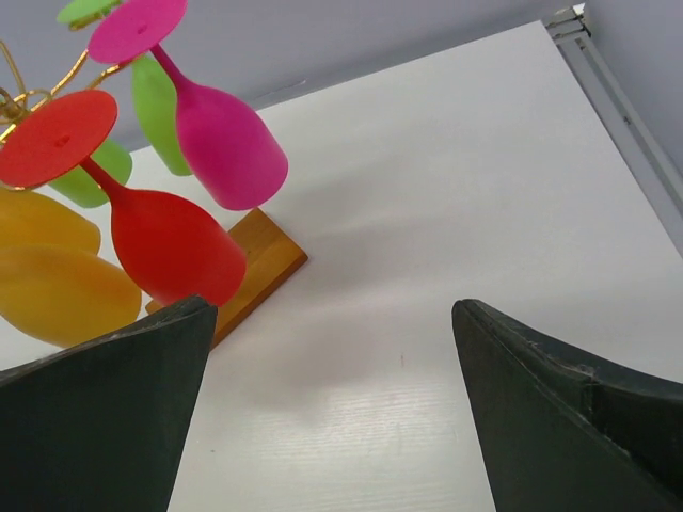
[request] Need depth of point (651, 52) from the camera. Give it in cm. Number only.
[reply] 51.8
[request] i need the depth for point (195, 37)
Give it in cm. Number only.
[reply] 66.3
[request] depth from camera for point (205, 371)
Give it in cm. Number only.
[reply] 52.3
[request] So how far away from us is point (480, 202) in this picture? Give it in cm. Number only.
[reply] 52.5
